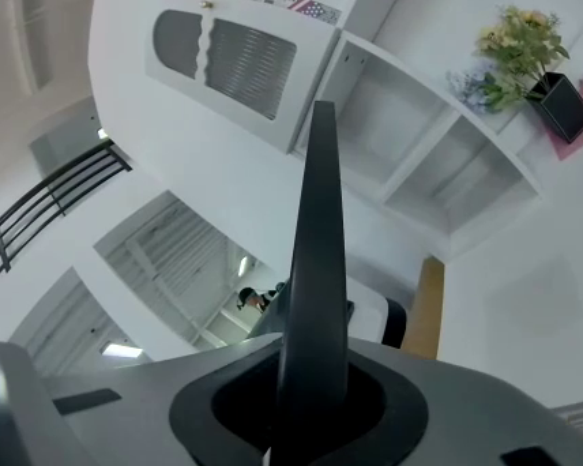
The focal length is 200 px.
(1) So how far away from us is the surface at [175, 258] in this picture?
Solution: 275.7 cm
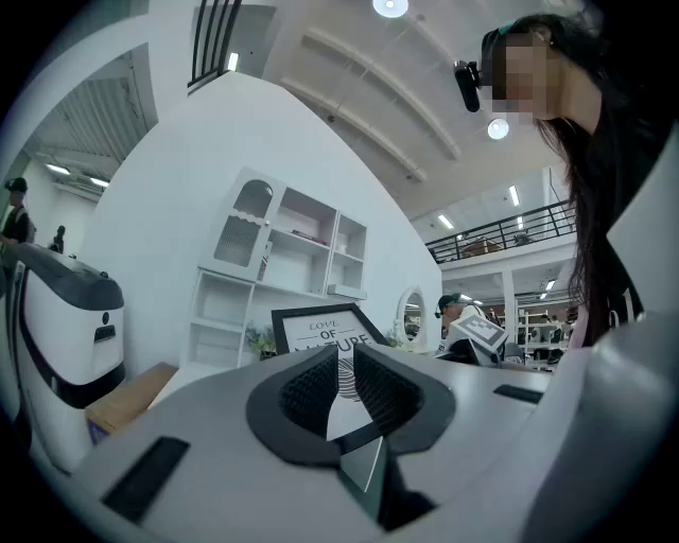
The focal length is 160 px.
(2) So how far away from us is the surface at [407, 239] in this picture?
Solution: 200.7 cm
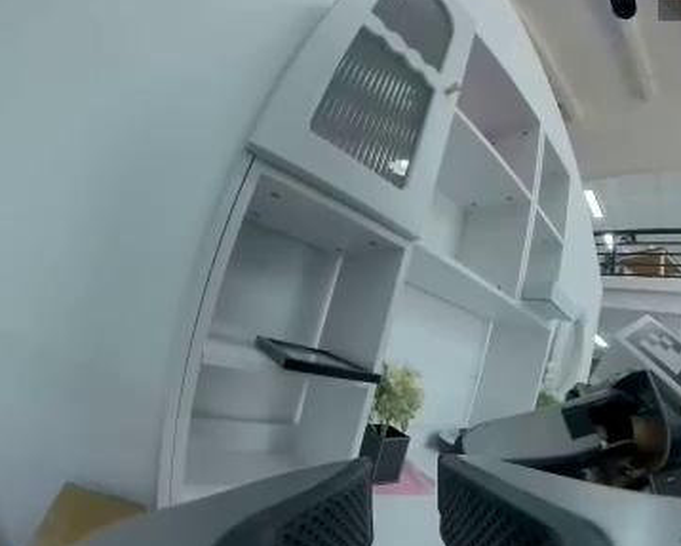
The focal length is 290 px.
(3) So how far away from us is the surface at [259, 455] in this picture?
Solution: 54.3 cm
